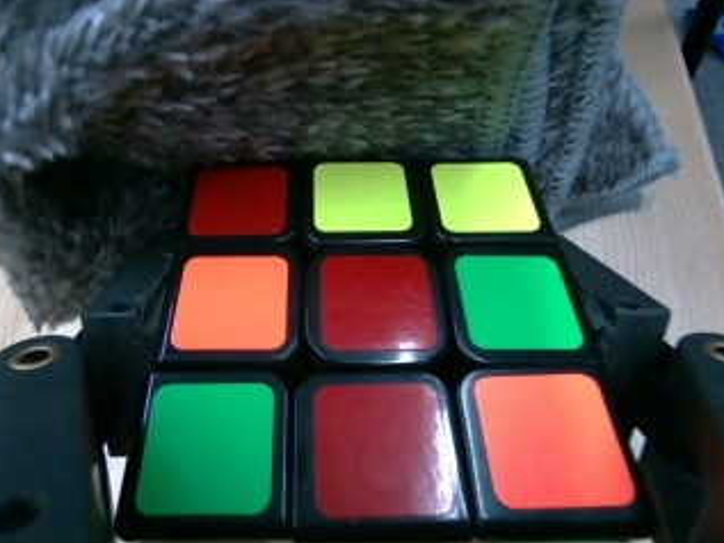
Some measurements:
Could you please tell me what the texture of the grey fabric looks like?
It looks fuzzy, with a shaggy, fur-like pile.

What is the distance between the surface at (60, 62) and the puzzle cube at (377, 338), measured point to point?
2.7 inches

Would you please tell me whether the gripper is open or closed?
Open, with its fingers apart

the puzzle cube at (377, 338) vs the surface at (524, 51), which is further away
the surface at (524, 51)

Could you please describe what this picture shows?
A scrambled puzzle cube sits between the black fingers of a gripper, with a fuzzy grey cloth behind it on a light wooden surface.

